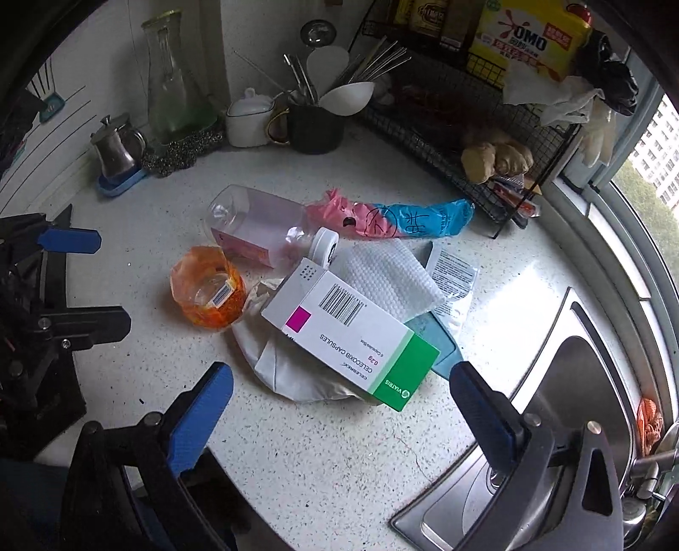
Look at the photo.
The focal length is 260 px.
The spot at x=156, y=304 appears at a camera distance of 22 cm.
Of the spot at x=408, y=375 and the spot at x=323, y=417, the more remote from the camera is the spot at x=323, y=417.
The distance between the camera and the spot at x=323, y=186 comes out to 30 cm.
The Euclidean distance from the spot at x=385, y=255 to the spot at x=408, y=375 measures 10 cm.
